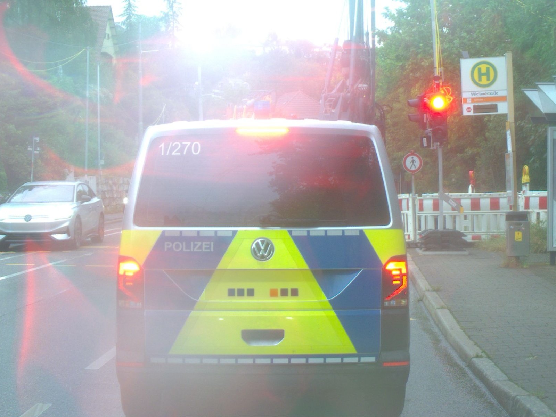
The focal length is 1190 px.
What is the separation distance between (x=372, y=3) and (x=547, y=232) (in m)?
36.8

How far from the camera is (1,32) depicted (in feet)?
159

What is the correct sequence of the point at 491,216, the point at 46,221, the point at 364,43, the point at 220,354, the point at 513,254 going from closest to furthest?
1. the point at 220,354
2. the point at 513,254
3. the point at 491,216
4. the point at 46,221
5. the point at 364,43

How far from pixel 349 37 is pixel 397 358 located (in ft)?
169

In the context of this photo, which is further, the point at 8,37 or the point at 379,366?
the point at 8,37

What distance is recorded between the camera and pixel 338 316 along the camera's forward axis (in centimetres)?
699

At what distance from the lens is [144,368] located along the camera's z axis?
7.01m

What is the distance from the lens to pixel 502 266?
19.6 meters

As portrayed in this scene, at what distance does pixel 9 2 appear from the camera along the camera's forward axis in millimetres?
48608

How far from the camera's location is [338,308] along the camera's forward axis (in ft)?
23.2

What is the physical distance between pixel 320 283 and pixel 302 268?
151mm

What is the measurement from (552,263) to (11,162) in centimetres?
2671

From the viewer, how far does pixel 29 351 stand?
1098cm

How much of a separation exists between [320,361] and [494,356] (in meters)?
3.70

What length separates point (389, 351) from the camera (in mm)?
6941

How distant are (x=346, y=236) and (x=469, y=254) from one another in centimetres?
1546

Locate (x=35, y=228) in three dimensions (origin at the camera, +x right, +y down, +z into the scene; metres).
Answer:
(-5.28, 0.44, 25.85)

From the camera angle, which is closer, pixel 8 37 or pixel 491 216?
pixel 491 216

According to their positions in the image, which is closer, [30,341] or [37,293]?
[30,341]

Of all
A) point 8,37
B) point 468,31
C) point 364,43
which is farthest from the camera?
point 364,43

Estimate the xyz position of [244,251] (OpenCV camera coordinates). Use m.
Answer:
(-0.20, 0.25, 7.00)

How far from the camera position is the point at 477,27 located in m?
33.6

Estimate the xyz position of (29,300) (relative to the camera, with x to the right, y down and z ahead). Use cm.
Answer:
(-322, 119, 1541)
